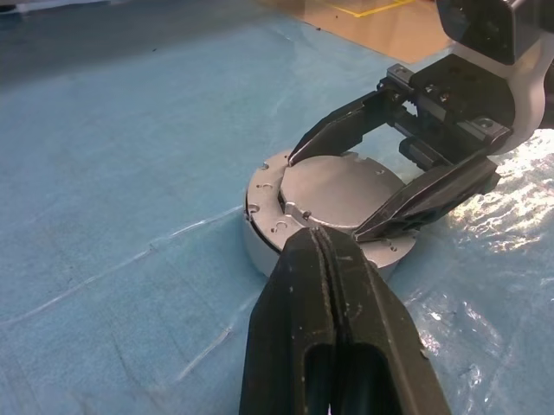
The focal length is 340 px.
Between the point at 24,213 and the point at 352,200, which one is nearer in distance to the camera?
the point at 352,200

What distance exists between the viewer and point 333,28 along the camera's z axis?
1.515 feet

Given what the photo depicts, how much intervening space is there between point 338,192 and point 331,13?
1.430 ft

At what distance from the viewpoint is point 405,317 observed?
66 mm

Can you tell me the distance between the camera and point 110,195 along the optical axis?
0.705ft

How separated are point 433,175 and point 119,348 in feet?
0.525

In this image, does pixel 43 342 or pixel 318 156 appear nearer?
pixel 43 342

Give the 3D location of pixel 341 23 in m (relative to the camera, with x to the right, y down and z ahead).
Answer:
(0.089, -0.260, 0.476)

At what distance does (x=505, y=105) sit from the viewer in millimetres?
162

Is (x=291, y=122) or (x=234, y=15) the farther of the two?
(x=234, y=15)

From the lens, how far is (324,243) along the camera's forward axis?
8.3 cm

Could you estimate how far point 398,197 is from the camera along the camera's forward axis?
154 mm

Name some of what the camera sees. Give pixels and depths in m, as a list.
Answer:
- round metal housing (328, 213): 0.166 m

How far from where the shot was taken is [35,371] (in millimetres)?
142

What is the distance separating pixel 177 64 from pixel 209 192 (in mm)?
200

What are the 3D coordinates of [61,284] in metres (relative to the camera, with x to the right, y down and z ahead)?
(-0.108, 0.037, 0.171)

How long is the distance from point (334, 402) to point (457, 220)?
18.8 cm

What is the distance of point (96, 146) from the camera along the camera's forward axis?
9.79 inches
